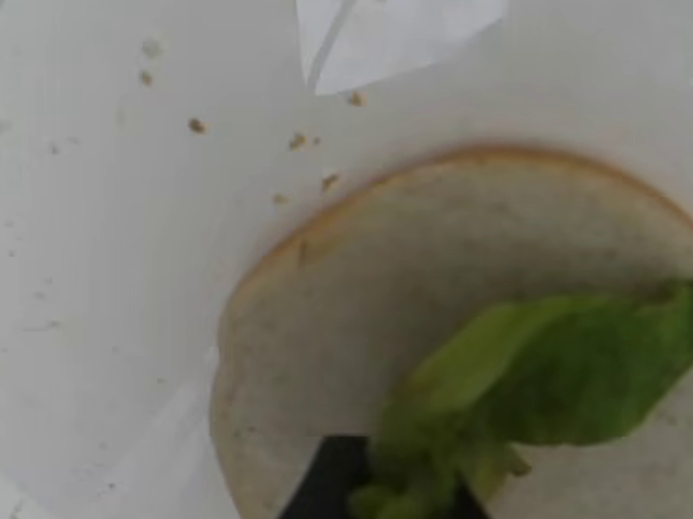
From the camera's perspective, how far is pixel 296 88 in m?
0.147

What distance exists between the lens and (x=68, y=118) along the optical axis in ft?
0.518

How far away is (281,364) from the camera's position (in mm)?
153

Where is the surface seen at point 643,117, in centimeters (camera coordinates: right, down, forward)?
(4.5, -2.2, 13.6)

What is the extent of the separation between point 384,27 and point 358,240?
3.3cm

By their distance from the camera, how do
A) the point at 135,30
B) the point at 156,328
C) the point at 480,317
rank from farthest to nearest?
the point at 156,328
the point at 135,30
the point at 480,317

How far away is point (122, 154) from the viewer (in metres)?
0.158

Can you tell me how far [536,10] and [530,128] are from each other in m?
0.018

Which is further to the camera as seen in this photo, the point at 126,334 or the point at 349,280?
the point at 126,334

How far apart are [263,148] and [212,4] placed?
0.079ft

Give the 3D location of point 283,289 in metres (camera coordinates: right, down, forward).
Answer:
(-0.010, 0.005, 0.147)

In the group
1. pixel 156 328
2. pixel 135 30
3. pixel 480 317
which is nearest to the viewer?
pixel 480 317

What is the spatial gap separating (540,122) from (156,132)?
6.4cm

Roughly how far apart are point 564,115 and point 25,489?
0.133 m

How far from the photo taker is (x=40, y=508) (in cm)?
19.5

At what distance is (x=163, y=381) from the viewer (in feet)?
0.572

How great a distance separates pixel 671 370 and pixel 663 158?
32 millimetres

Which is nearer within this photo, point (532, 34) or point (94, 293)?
point (532, 34)

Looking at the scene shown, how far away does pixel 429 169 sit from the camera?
138mm

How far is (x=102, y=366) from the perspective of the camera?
0.176 m

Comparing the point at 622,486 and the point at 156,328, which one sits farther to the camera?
the point at 156,328

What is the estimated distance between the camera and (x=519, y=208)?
13.5cm

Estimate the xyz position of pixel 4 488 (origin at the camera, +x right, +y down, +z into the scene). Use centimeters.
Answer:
(-7.1, 4.7, 19.4)
